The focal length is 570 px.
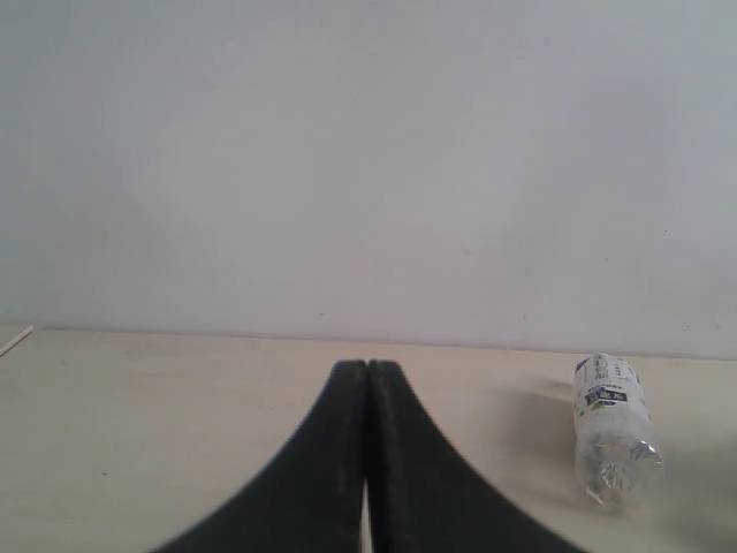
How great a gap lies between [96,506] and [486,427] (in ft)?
1.121

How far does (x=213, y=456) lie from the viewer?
0.492m

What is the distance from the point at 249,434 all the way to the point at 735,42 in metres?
0.601

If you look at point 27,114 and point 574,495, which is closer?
point 574,495

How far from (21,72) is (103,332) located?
0.313 meters

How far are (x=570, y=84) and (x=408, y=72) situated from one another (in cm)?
16.5

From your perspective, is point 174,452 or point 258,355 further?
point 258,355

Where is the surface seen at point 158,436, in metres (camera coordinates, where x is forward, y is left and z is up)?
(0.517, 0.188, -0.167)

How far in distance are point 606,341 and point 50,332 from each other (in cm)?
68.8

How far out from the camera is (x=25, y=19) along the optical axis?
22.32 inches

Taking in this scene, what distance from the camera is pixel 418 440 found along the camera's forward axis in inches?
3.32

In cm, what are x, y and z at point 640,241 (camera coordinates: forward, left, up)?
(64.5, -31.0, 1.1)

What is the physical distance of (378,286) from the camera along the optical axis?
682 millimetres

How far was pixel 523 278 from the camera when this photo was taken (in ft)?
2.199

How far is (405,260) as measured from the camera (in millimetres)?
666

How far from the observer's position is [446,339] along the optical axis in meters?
0.711

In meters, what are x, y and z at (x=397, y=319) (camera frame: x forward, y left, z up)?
(0.701, -0.039, -0.085)

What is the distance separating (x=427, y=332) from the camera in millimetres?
708

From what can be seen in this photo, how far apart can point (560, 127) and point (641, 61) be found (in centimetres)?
9.6

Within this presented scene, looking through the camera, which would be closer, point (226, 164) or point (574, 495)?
point (574, 495)

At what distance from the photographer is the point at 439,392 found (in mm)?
610
